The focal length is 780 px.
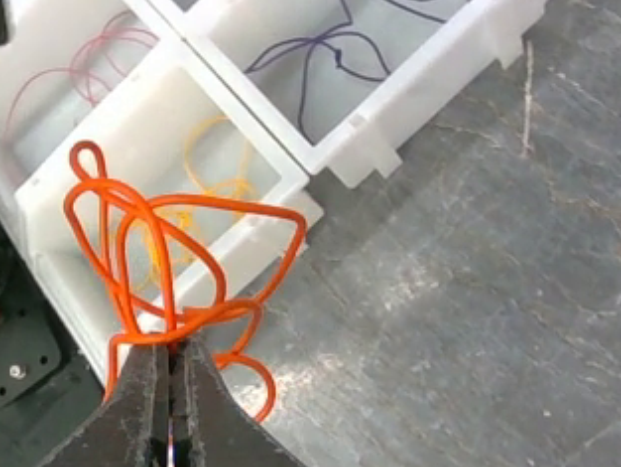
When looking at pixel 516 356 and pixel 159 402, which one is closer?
pixel 159 402

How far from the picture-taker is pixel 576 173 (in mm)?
444

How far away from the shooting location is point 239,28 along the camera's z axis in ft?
1.496

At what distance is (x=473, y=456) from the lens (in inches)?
16.72

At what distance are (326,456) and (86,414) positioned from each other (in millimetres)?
164

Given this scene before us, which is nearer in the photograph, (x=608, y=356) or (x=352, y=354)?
(x=608, y=356)

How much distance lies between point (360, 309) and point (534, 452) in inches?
4.66

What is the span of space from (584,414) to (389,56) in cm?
23.0

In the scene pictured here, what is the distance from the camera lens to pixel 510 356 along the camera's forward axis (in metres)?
0.432

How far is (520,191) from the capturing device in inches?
17.73

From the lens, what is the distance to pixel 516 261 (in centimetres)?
44.2

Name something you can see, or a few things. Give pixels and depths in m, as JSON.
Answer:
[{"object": "white tray", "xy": [502, 0], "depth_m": 0.400}]

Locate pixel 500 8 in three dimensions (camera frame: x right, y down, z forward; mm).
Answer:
(92, -110, 405)

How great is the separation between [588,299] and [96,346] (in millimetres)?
276

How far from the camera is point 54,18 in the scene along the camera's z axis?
1.681ft

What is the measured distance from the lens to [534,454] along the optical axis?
417mm

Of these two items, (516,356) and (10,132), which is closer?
(516,356)

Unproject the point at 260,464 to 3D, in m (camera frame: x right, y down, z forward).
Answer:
(-0.005, 0.025, 0.085)
